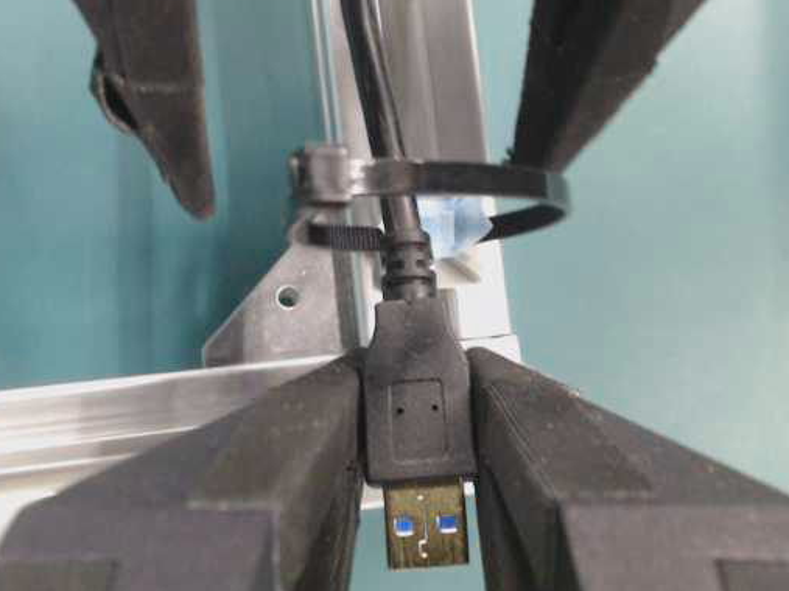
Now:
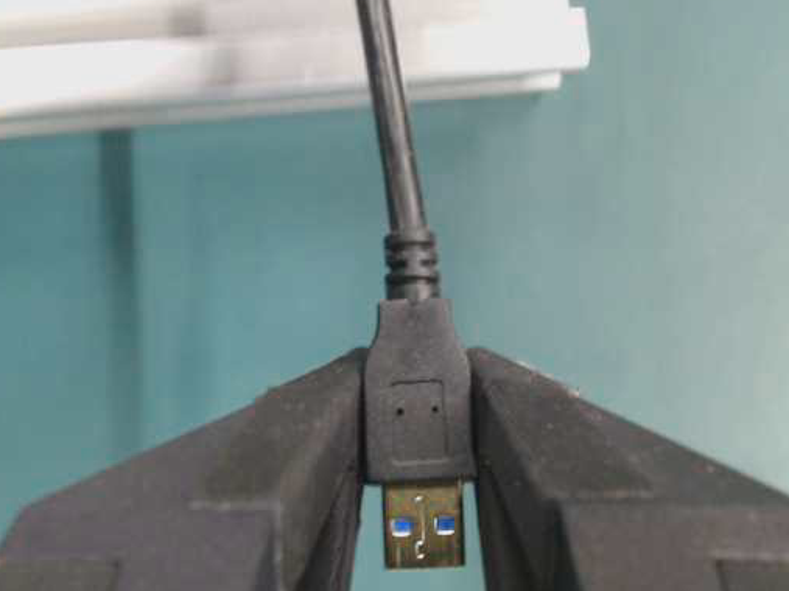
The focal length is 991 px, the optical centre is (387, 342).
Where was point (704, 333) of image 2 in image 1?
out of view
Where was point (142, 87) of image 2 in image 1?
hidden
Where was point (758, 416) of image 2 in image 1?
out of view
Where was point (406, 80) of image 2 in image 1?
hidden
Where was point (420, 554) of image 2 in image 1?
moved
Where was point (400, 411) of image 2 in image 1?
moved
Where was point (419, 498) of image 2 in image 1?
moved
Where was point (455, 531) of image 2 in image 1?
moved
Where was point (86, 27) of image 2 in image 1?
out of view
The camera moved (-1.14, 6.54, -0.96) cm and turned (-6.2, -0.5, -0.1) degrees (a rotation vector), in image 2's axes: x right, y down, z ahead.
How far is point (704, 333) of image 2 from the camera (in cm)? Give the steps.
Match in image 1: out of view, so can't triangulate
Estimated depth: about 23.8 cm
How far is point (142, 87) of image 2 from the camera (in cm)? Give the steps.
Match in image 1: hidden, so can't triangulate
Estimated depth: about 19.0 cm
